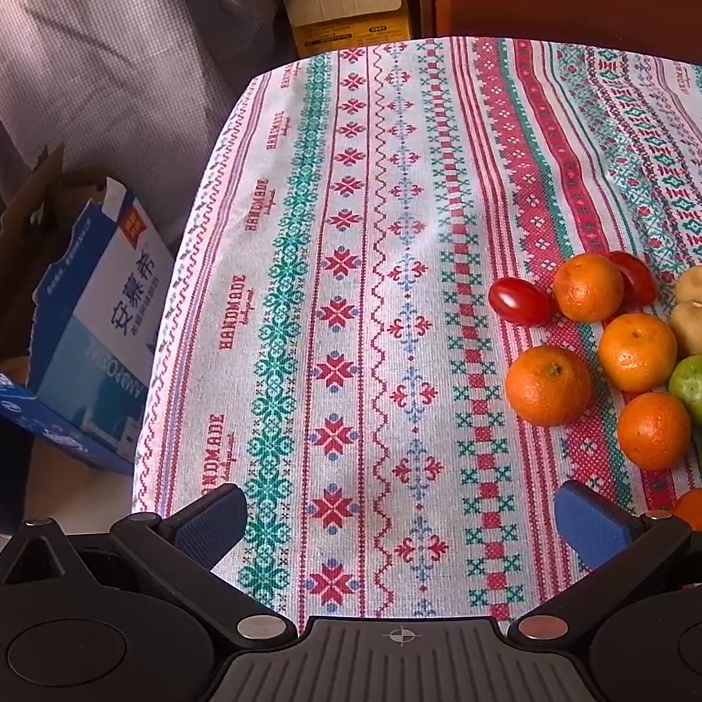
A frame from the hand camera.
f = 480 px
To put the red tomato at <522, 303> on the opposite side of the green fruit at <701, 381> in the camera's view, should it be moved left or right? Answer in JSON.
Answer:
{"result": "right"}
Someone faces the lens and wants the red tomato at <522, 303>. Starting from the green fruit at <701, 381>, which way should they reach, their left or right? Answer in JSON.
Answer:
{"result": "right"}
